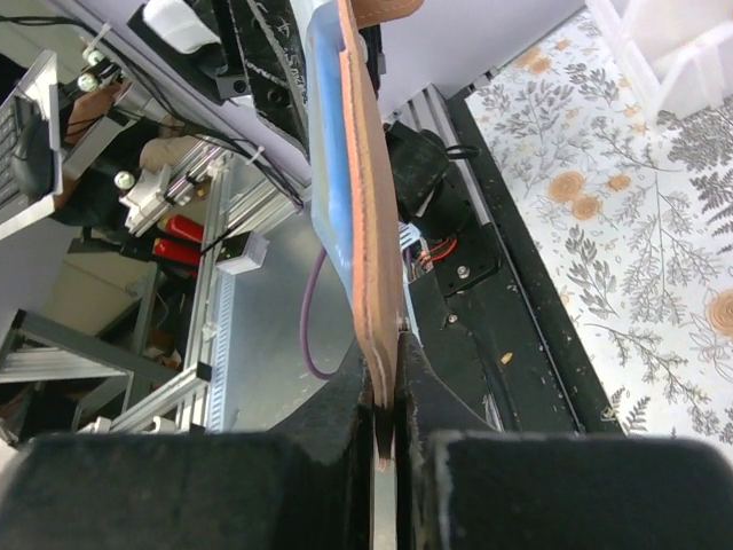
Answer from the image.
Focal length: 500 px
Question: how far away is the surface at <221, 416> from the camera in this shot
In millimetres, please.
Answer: 727 millimetres.

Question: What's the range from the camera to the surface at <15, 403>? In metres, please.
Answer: 2.485 metres.

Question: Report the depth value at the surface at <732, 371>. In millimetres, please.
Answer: 340 millimetres.

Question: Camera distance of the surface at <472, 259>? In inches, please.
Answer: 21.5 inches.

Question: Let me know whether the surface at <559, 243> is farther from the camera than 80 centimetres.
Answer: No.

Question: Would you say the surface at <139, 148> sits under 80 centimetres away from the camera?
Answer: No.

